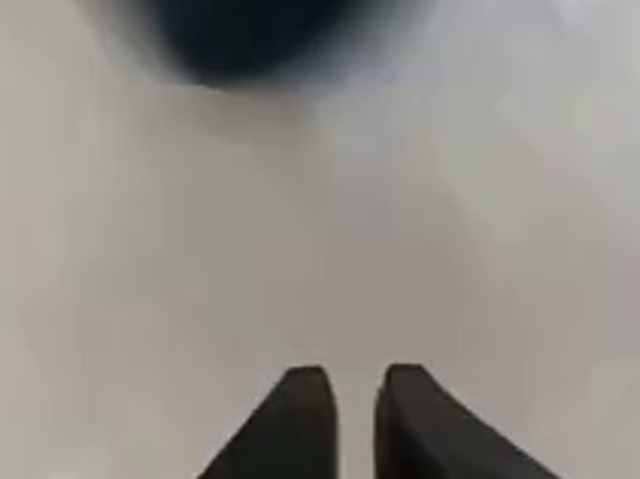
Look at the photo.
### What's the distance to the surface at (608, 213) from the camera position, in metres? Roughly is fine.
~0.15 metres

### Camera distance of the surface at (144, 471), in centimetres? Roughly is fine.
~17 centimetres

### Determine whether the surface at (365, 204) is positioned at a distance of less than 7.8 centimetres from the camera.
no

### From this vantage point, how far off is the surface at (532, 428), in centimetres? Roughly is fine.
~15 centimetres

